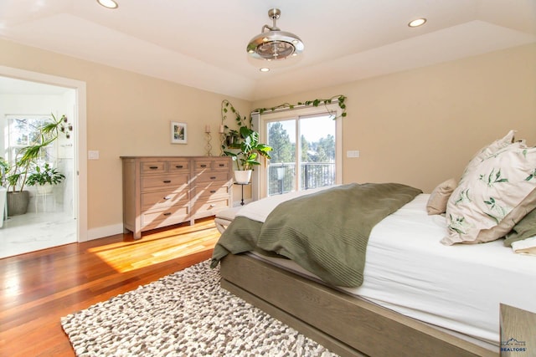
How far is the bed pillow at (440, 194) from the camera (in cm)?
162.6
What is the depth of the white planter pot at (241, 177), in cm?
475.4
